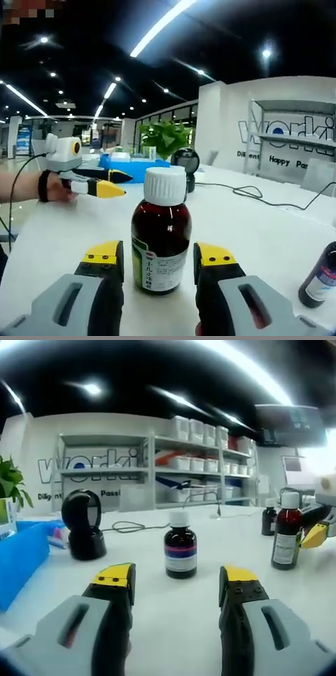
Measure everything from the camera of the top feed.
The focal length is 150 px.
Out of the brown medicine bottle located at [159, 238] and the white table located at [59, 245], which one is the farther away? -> white table
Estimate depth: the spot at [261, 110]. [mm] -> 2220
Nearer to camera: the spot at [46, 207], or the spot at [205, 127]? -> spot at [46, 207]
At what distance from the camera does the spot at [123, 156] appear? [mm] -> 533
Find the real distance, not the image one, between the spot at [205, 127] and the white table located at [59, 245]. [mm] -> 3428
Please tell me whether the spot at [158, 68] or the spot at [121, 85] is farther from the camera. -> spot at [121, 85]
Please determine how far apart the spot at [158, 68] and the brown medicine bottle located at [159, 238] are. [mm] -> 3757
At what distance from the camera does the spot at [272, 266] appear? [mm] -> 127
